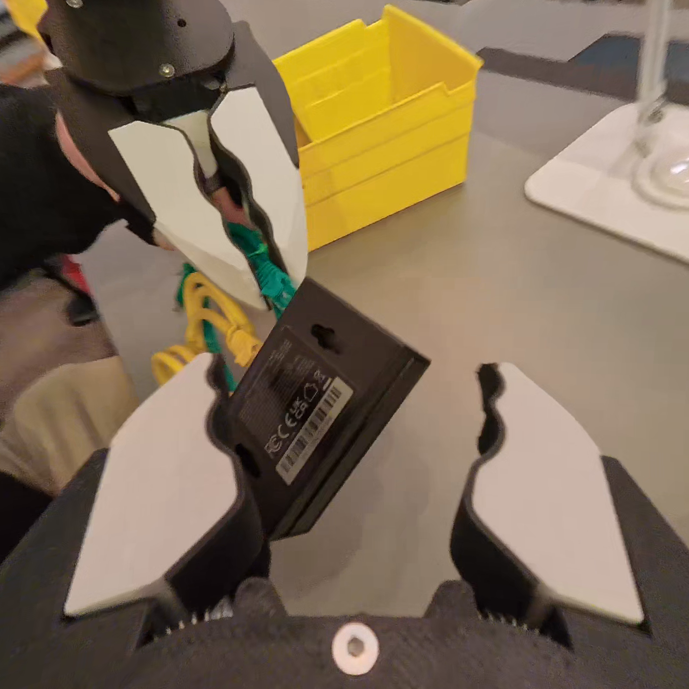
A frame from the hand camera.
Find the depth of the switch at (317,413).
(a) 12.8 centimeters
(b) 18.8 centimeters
a
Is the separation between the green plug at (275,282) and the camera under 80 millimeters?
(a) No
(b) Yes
a
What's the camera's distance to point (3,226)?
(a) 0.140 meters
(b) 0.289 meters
b
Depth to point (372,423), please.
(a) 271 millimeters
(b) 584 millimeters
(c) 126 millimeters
c
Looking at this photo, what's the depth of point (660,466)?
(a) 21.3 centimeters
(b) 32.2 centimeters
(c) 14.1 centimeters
a
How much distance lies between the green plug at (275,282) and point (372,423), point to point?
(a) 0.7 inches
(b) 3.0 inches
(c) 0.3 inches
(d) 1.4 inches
b
